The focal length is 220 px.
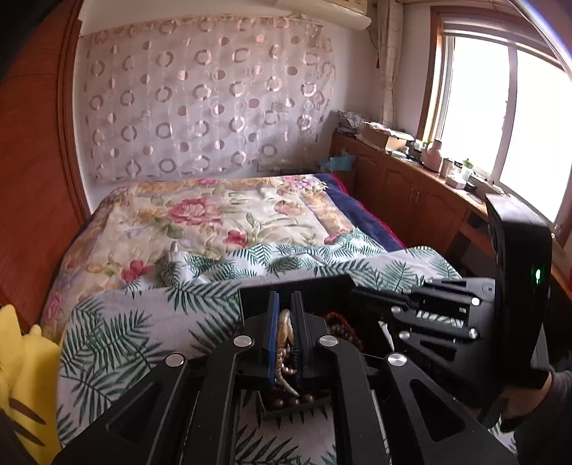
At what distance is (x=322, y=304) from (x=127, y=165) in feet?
6.677

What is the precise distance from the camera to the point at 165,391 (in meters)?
0.046

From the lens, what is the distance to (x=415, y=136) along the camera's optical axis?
60.14 inches

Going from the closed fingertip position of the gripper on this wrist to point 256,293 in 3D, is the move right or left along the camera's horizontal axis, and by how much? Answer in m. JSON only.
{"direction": "left", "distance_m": 0.030}

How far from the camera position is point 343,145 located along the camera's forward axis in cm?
188.9

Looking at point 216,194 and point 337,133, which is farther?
point 337,133

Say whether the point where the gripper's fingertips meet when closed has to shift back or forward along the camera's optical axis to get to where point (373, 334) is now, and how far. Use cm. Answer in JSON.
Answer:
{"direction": "forward", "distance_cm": 6.8}

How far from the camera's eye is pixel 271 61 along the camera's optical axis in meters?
1.385

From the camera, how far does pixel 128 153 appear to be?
4.668 feet

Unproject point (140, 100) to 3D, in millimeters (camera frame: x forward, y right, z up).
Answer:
(1203, -1175, 1160)

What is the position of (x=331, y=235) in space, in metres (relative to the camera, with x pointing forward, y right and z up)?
(0.892, 0.190, 0.032)

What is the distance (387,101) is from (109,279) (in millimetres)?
2313

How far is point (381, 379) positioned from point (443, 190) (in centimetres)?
142.2

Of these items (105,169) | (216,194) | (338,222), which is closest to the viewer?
(338,222)

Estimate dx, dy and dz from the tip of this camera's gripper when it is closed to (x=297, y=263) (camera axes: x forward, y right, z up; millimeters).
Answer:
(514, 36, -24)

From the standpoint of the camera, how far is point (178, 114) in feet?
4.671

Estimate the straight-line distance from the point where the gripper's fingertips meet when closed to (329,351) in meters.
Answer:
0.063

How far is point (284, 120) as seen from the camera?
1764 millimetres

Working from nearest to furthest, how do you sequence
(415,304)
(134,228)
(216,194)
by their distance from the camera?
(415,304) < (134,228) < (216,194)

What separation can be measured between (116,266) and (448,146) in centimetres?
225.4

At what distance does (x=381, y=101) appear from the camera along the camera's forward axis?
1608 millimetres

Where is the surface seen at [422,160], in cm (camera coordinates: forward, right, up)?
(138.2, 106.7, 65.0)

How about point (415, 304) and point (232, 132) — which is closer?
point (415, 304)

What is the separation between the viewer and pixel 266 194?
116.7cm

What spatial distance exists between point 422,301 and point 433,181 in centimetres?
134.4

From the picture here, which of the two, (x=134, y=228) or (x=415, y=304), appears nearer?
(x=415, y=304)
